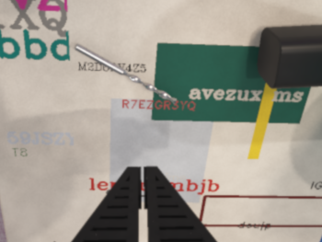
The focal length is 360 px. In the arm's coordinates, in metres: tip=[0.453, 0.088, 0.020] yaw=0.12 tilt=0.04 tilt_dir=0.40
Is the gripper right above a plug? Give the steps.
Plug: pixel (306, 56)
Where the gripper would land: (136, 85)
Error right in the image: about 0.081 m
Error up in the image: about 0.027 m
Image right, in the arm's axes = (cos(yaw), sin(yaw)) = (cos(0.12), sin(0.12)) = (0.993, 0.120)
Image up, in the arm's axes = (-sin(yaw), cos(yaw)) = (-0.120, 0.993)
Move = error right * image right + error up * image up = 0.081 * (0.993, 0.120) + 0.027 * (-0.120, 0.993) = (0.077, 0.037) m
New position = tip + move = (0.453, 0.088) + (0.077, 0.037) = (0.530, 0.125) m
Distance to move = sqrt(0.077^2 + 0.037^2) = 0.085 m
Lined up (within 0.02 m)? 0.085 >= 0.02, so no
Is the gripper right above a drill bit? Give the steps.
Drill bit: pixel (121, 71)
Where the gripper would land: (136, 85)
Error right in the image: about -0.009 m
Error up in the image: about 0.011 m
Image right, in the arm's axes = (cos(yaw), sin(yaw)) = (cos(0.12), sin(0.12)) = (0.993, 0.120)
Image up, in the arm's axes = (-sin(yaw), cos(yaw)) = (-0.120, 0.993)
Move = error right * image right + error up * image up = -0.009 * (0.993, 0.120) + 0.011 * (-0.120, 0.993) = (-0.010, 0.010) m
New position = tip + move = (0.453, 0.088) + (-0.010, 0.010) = (0.443, 0.098) m
Distance to move = sqrt((-0.010)^2 + 0.010^2) = 0.014 m
Lined up (within 0.02 m)? 0.014 < 0.02, so yes
